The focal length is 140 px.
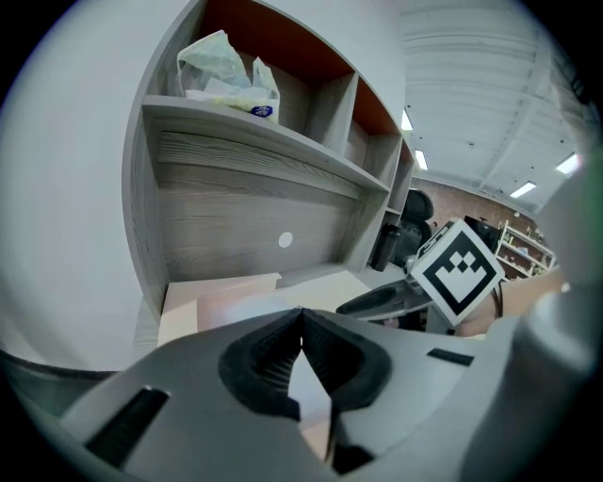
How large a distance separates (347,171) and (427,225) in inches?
21.83

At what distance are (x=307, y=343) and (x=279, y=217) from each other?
31.8cm

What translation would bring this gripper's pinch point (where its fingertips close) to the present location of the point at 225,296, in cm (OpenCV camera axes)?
(-15.8, 5.7, 14.4)

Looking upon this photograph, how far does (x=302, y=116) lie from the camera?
0.950 ft

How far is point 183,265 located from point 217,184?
19.4 centimetres

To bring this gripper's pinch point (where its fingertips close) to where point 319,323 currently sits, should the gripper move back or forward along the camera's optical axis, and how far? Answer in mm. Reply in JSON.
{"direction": "back", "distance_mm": 25}

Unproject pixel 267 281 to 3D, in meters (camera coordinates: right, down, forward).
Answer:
(-0.078, 0.092, 0.313)

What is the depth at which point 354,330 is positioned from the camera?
65 mm

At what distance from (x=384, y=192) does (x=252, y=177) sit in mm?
437

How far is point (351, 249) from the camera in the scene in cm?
57.8

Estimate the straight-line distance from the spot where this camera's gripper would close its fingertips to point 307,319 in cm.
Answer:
1.4

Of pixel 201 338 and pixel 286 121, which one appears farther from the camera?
pixel 286 121

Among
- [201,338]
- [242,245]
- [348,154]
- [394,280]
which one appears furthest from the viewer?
[394,280]

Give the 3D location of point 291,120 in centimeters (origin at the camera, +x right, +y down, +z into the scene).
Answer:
(-2.3, -28.8, 28.1)

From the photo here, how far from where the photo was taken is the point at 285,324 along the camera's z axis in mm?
86

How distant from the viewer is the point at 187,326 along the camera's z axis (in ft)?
0.494

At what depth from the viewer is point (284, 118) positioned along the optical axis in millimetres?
268

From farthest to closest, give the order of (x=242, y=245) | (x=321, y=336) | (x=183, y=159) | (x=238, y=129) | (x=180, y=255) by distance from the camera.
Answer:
1. (x=242, y=245)
2. (x=180, y=255)
3. (x=183, y=159)
4. (x=238, y=129)
5. (x=321, y=336)

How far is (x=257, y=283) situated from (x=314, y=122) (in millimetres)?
397

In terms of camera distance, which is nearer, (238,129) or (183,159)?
(238,129)

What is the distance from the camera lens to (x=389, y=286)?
0.172m

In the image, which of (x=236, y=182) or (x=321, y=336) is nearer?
(x=321, y=336)

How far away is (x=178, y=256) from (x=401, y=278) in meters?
0.825

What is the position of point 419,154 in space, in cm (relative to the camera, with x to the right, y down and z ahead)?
(266.6, -194.5, 235.8)

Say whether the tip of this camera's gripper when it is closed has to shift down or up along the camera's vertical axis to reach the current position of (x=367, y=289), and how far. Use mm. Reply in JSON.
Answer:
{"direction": "down", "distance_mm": 112}

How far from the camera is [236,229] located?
0.312 m

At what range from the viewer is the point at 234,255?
0.333m
